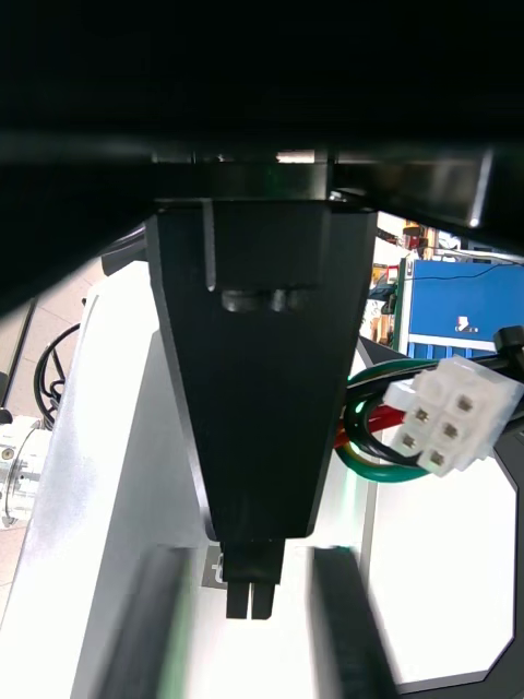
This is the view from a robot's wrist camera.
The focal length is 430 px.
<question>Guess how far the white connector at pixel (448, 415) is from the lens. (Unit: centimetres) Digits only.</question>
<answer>6.0</answer>
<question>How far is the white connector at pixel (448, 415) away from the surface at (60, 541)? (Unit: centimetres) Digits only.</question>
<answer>19.1</answer>
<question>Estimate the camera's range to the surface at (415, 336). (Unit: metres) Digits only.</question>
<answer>2.455</answer>
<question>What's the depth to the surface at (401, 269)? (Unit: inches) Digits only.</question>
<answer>104.9</answer>
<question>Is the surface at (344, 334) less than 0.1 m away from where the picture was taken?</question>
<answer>yes</answer>
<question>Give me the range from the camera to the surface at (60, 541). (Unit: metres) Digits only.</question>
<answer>0.192</answer>
